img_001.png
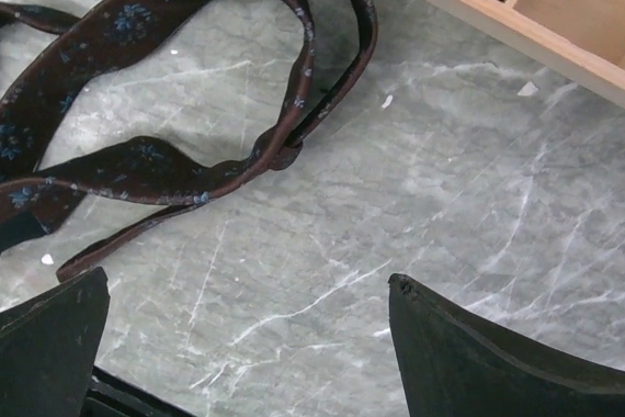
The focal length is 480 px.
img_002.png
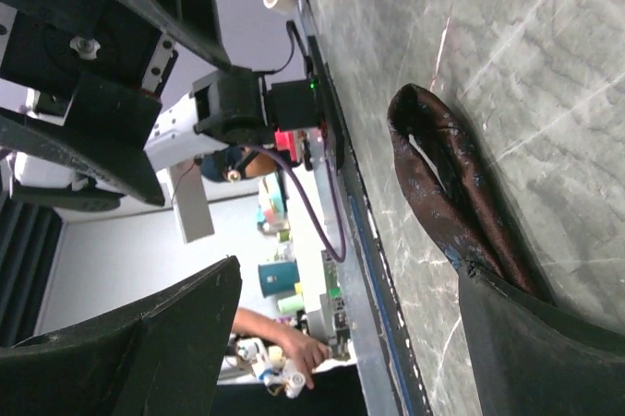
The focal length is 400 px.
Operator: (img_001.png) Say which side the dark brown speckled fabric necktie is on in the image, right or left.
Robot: left
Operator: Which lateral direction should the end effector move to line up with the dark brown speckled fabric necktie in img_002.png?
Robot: right
